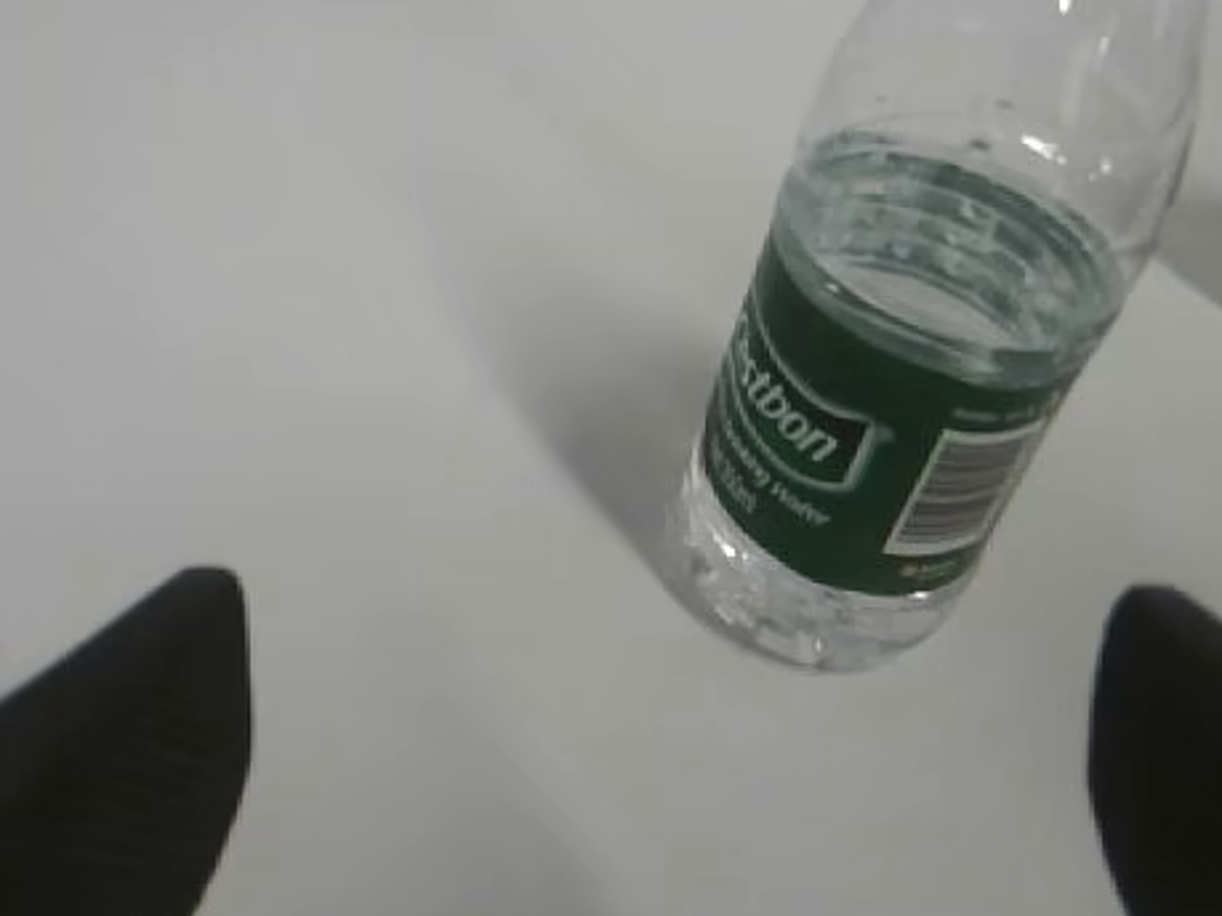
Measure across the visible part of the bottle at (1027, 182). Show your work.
Physical span: about 5.9 cm
Opposite edges: (813, 103), (1160, 232)
Span in the image = sqrt((1160 - 813)^2 + (232 - 103)^2) = 370 px
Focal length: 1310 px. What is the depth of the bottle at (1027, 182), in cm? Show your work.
Depth = focal length * physical span / span in the image = 1310 * 5.9 / 370 = 20.9 cm
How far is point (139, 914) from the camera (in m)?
0.10
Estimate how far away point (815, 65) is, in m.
0.46
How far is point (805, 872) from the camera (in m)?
0.21
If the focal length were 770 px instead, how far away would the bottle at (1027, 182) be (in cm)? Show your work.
Depth = focal length * physical span / span in the image = 770 * 5.9 / 370 = 12.3 cm
